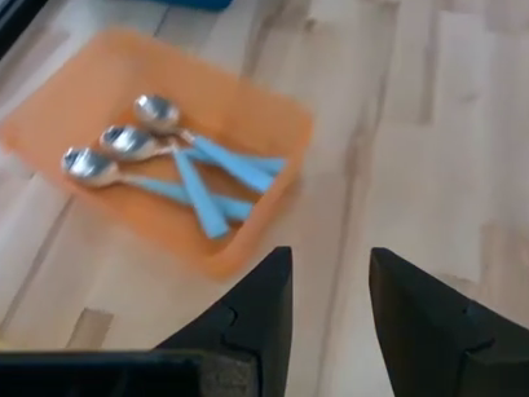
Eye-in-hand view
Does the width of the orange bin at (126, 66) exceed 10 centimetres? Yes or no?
yes
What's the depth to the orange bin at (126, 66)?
0.338 metres
